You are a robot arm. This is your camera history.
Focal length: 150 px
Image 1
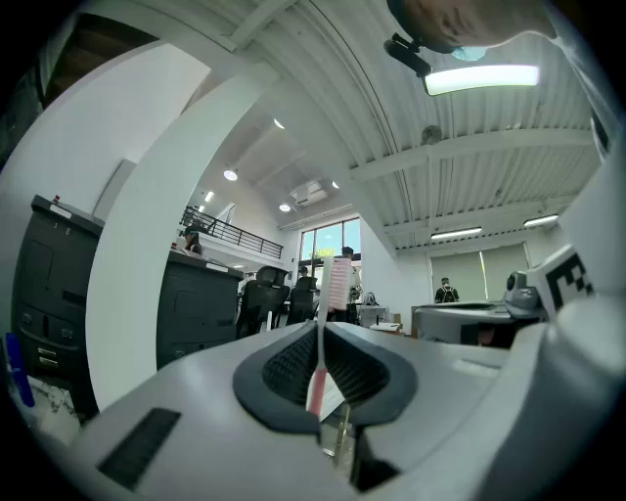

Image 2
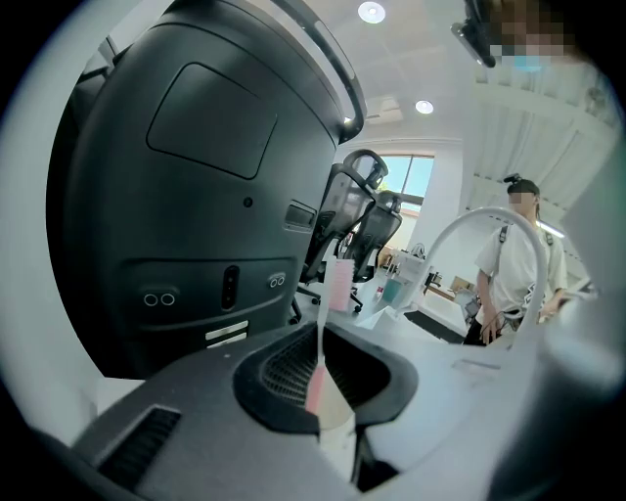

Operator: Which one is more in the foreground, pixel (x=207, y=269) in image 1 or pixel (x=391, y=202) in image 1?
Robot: The nearer one is pixel (x=207, y=269) in image 1.
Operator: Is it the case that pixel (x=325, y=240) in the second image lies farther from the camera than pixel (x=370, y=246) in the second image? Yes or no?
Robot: No
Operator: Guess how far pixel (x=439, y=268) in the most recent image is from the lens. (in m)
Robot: About 3.46m.
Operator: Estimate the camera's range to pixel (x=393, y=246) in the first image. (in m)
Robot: Estimated at 4.19m.
